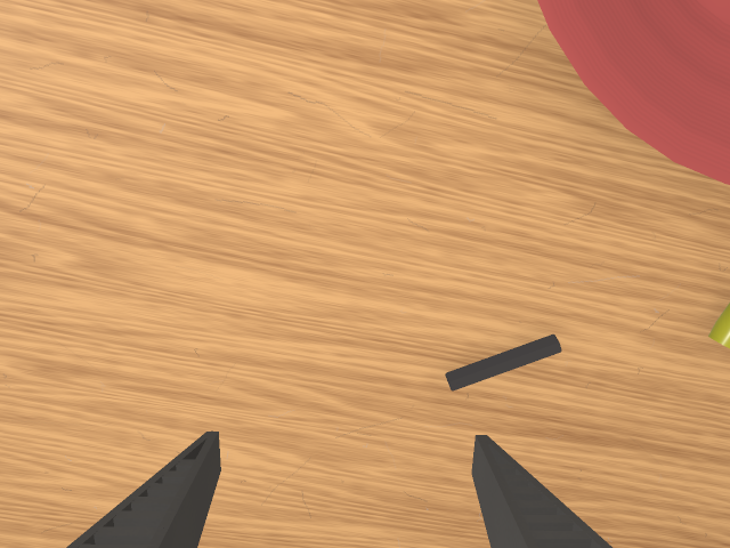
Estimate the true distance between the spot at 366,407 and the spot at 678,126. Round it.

Approximately 5 in.

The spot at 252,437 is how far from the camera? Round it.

Approximately 8 in.

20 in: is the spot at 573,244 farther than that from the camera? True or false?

False.

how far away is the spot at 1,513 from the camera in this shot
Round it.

Approximately 8 in.

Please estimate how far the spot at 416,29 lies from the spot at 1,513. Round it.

Approximately 9 in.

